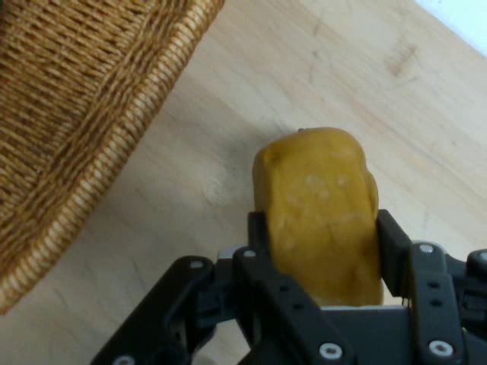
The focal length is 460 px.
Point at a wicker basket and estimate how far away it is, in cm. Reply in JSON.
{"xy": [68, 114], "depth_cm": 23.6}
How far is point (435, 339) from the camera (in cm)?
9.6
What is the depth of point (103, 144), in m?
0.166
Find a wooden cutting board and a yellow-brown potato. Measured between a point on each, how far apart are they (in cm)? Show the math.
Wooden cutting board: at (229, 144), depth ≈ 24.8 cm
Yellow-brown potato: at (319, 212), depth ≈ 17.5 cm
Difference in the image plane ≈ 4.9 cm
Depth difference = 24.8 - 17.5 = 7.3 cm
Straight-line distance = √(difference in the image plane² + depth difference²) = √(4.9² + 7.3²) = 8.8 cm
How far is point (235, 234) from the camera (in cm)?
23.9
